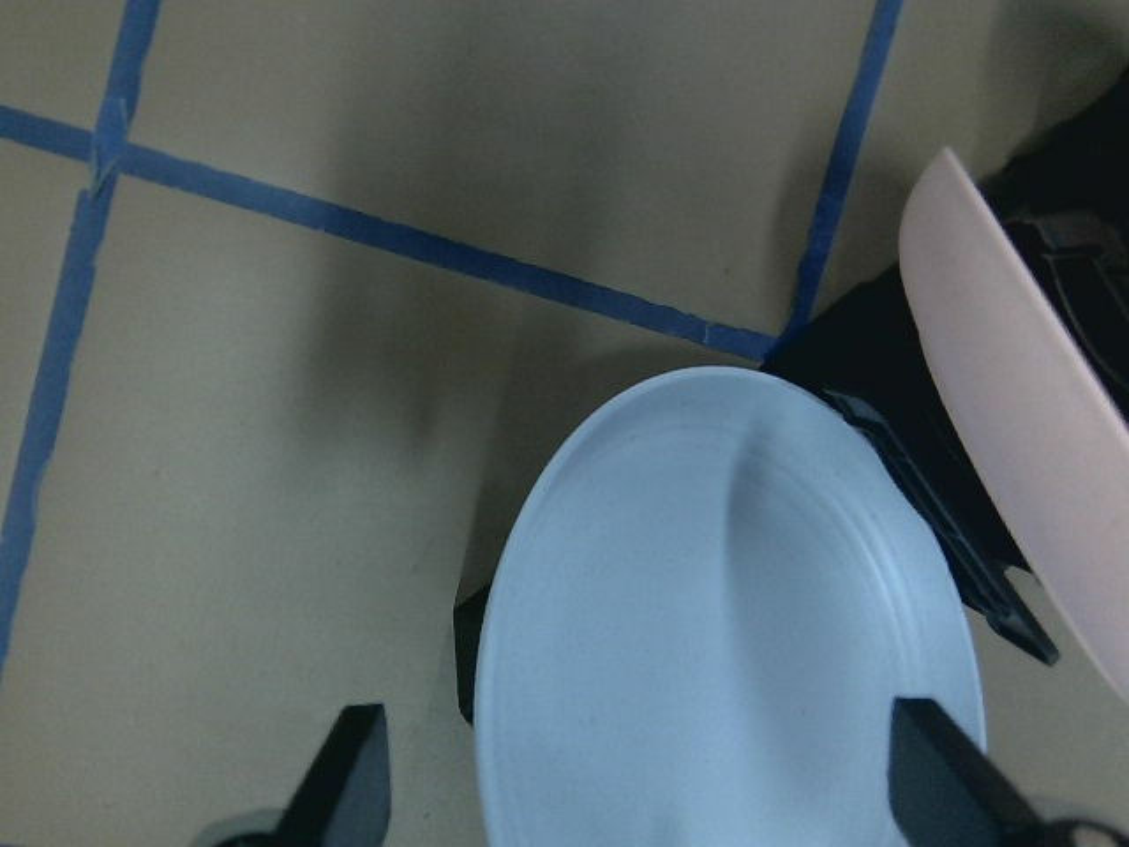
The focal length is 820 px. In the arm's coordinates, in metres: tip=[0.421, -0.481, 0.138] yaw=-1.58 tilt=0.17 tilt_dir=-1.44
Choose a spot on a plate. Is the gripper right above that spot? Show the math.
Plate: at (724, 592)
Spot straight below the gripper: (571, 608)
Offset right in the image ≈ 0.055 m
Offset up in the image ≈ -0.006 m
Image right, in the arm's axes = (cos(yaw), sin(yaw)) = (cos(-1.58), sin(-1.58)) = (-0.009, -1.000)
Image up, in the arm's axes = (-sin(yaw), cos(yaw)) = (1.000, -0.009)
Move = offset right × image right + offset up × image up = 0.055 × (-0.009, -1.000) + (-0.006) × (1.000, -0.009) = (-0.006, -0.055) m
Target = tip + move = (0.421, -0.481) + (-0.006, -0.055) = (0.415, -0.536) m
Distance to move = √((-0.006)² + (-0.055)²) = 0.055 m
Lined up (within 0.02 m)? 0.055 ≥ 0.02, so no
